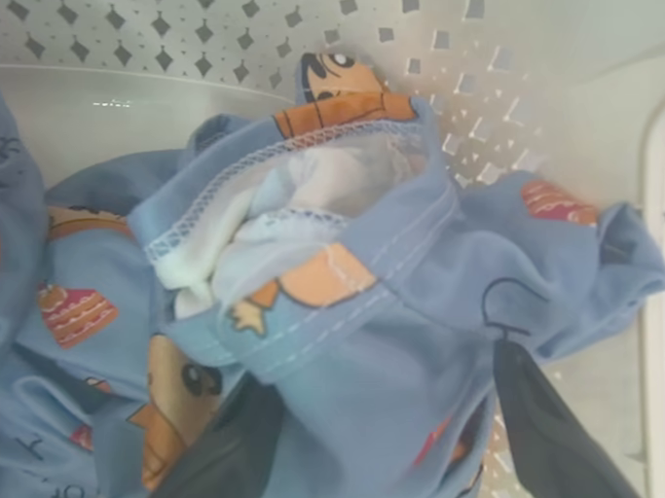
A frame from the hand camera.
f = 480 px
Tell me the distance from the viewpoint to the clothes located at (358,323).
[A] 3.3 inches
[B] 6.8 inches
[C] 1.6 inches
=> [A]
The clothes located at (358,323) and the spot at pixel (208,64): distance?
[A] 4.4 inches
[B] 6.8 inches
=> [A]
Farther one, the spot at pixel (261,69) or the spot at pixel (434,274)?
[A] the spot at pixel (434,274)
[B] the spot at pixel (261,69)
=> [B]
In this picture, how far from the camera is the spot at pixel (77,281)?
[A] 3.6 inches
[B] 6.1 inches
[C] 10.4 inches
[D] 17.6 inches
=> [B]
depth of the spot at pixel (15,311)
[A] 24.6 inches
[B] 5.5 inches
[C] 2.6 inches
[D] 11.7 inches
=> [B]
